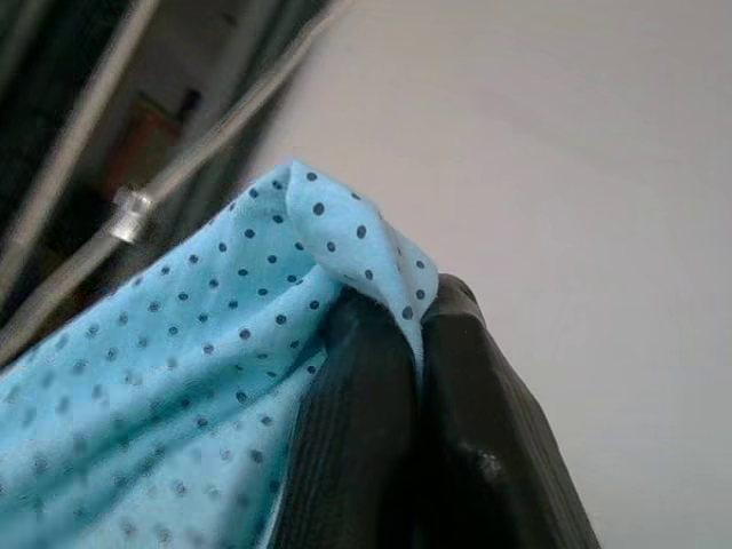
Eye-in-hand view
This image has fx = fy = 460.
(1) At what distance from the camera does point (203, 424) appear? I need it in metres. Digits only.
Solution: 0.089
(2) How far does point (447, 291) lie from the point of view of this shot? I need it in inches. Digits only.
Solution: 3.1
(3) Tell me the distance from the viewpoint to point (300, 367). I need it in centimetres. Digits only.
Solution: 8.7
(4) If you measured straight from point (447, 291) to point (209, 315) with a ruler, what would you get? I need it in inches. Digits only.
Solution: 2.0
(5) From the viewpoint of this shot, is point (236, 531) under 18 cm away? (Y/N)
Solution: Y
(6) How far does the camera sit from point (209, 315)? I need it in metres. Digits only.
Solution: 0.096
